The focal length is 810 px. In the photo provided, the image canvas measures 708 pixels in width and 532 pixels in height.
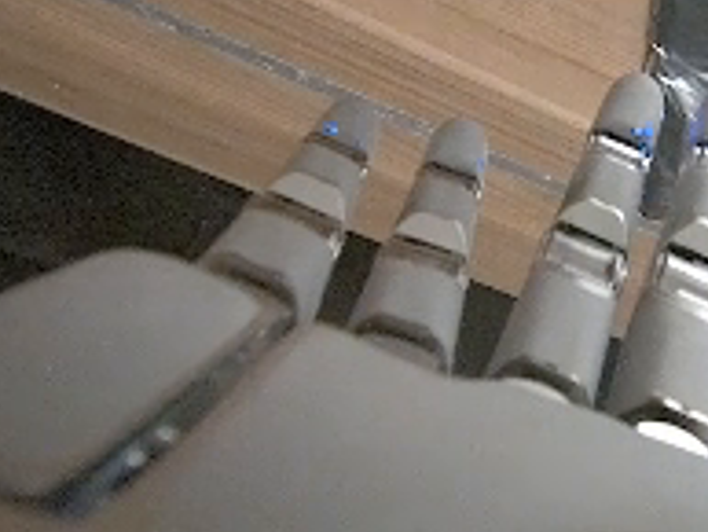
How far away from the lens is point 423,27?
0.31 metres

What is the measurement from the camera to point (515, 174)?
1.328ft

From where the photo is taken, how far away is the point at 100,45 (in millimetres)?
479

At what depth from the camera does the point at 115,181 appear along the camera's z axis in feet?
2.17

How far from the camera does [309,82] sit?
1.331ft

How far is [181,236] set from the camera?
0.65 meters

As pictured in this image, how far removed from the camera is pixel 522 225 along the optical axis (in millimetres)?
477
